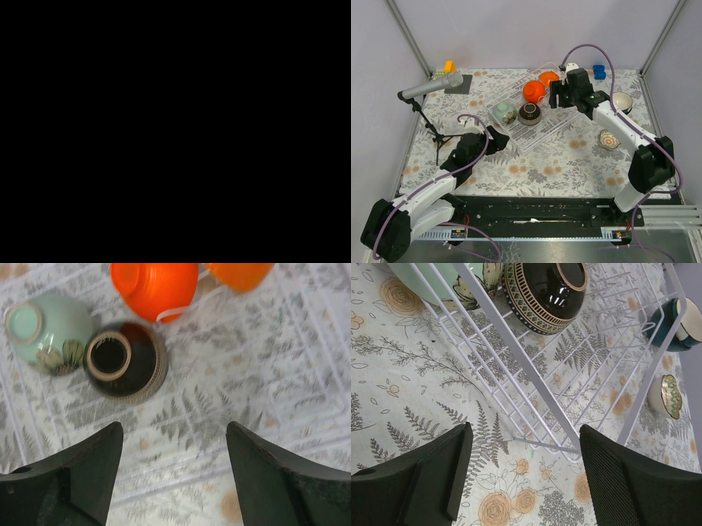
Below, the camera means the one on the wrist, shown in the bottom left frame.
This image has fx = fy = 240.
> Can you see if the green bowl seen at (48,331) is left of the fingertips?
yes
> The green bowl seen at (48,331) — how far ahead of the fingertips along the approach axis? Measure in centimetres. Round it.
16cm more.
